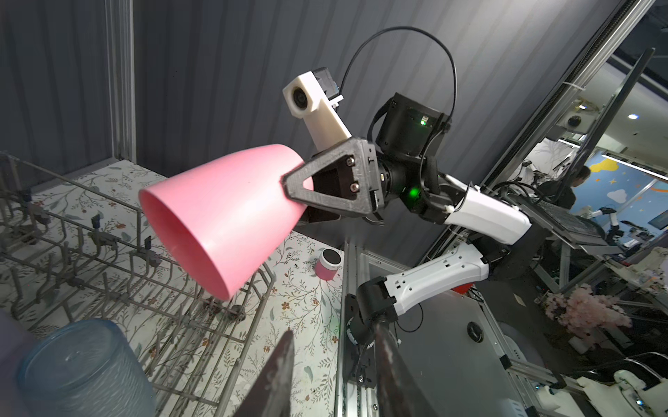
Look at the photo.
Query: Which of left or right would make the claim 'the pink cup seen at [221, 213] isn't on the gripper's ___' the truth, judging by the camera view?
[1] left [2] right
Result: [2] right
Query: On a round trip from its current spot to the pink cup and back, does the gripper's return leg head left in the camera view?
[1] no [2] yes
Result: [1] no
